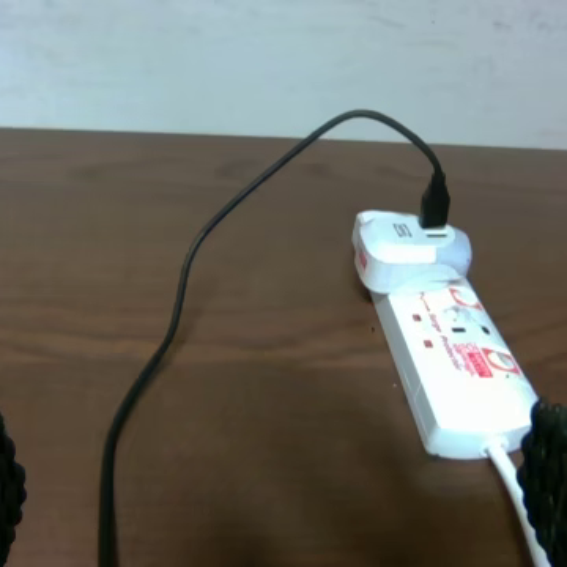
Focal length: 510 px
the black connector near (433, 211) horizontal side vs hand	Right
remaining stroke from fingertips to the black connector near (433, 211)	24.4 centimeters
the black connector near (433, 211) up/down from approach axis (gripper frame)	2.4 centimeters down
